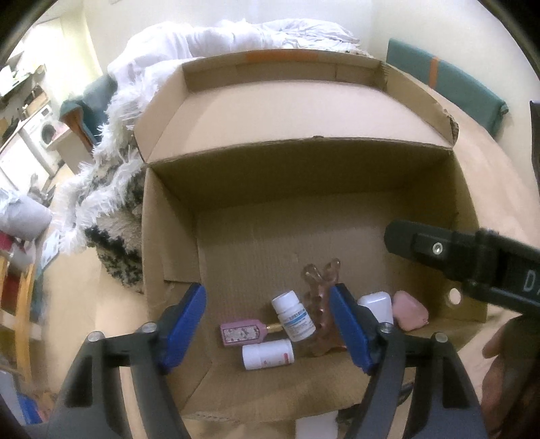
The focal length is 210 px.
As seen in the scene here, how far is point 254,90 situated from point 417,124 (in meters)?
0.182

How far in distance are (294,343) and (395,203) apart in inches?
8.02

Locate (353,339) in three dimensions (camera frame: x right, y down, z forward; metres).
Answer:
(0.035, 0.046, 0.072)

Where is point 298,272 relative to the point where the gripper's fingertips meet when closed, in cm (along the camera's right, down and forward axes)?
(3.1, 0.9, 7.8)

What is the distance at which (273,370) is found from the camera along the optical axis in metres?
0.164

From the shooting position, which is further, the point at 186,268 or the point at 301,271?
the point at 301,271

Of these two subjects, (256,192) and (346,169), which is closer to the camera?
(346,169)

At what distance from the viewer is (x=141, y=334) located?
6.3 cm

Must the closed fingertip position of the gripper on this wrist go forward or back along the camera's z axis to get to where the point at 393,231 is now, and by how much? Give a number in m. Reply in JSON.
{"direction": "back", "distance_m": 0.035}

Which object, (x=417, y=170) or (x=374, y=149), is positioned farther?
(x=417, y=170)

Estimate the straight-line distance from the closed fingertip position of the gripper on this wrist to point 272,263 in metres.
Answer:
0.081

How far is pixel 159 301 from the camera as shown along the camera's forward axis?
0.118 meters

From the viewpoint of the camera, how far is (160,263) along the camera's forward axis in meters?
0.131

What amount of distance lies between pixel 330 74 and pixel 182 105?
0.201 metres

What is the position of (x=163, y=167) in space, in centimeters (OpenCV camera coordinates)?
(-7.5, -4.5, 13.2)

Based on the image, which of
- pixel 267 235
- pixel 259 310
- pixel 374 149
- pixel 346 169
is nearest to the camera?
pixel 374 149

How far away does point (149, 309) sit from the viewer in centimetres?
10.5

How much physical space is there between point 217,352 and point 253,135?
0.667 ft

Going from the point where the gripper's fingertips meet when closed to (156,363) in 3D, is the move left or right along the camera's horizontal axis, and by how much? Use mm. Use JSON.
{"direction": "left", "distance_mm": 37}

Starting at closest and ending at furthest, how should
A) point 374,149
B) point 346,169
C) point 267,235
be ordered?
point 374,149
point 346,169
point 267,235

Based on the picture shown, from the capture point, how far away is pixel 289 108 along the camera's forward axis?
0.527 ft

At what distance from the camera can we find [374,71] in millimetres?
210

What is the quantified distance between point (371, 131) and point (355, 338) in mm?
146

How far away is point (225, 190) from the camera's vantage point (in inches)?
7.23

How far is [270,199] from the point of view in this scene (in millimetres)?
221

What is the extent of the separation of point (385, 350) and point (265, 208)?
0.187 metres

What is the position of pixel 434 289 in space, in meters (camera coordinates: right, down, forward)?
(0.201, 0.072, 0.184)
